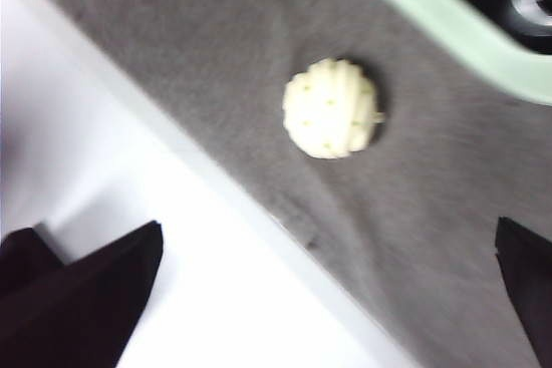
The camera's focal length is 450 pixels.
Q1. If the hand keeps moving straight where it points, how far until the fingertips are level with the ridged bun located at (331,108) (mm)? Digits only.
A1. 129

